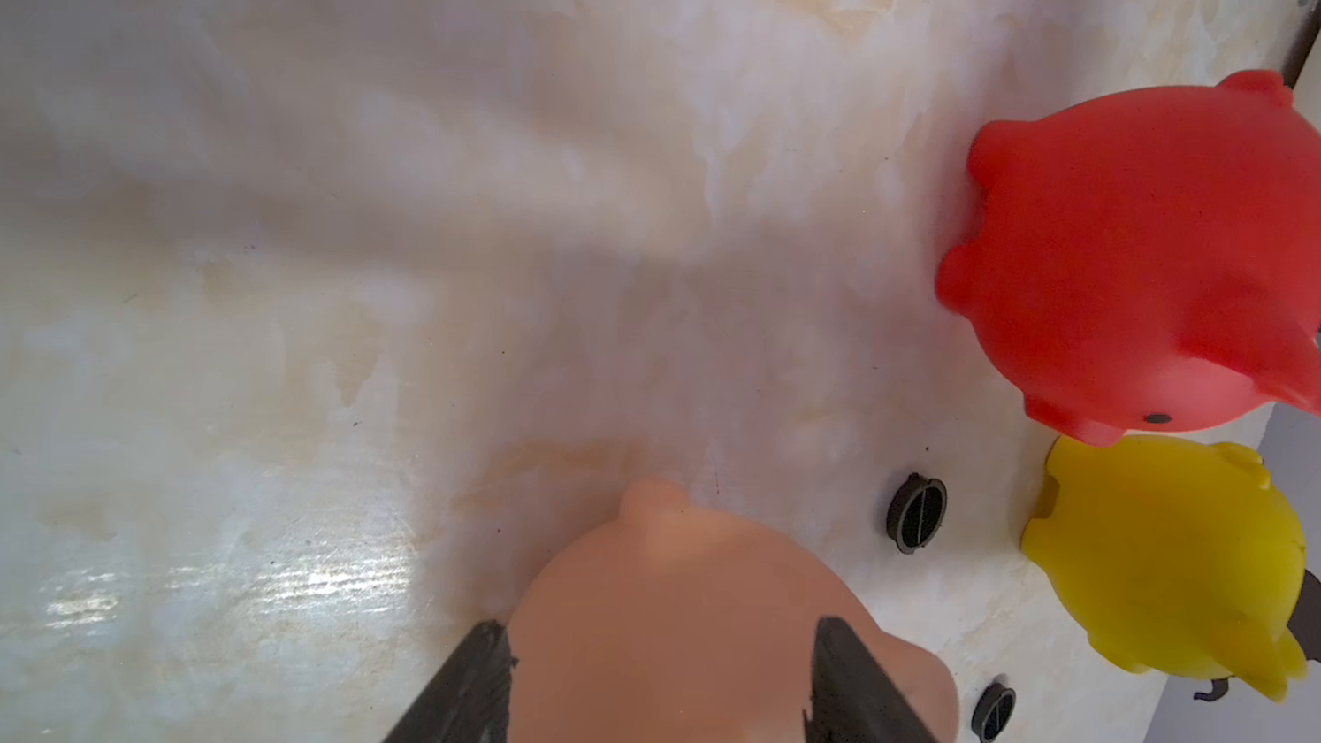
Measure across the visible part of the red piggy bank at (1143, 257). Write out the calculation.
Real size ≈ 10.6 cm
Endpoints: (1129, 92), (1159, 429)
Apparent size = sqrt((1159 - 1129)^2 + (429 - 92)^2) = 338 px
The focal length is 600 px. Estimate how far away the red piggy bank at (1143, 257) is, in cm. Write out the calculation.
Depth = focal length * real size / apparent size = 600 * 10.6 / 338 = 18.8 cm
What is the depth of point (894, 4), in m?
0.20
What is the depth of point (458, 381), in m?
0.15
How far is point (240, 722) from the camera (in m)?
0.14
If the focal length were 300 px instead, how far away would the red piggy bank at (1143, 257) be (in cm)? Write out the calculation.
Depth = focal length * real size / apparent size = 300 * 10.6 / 338 = 9.4 cm
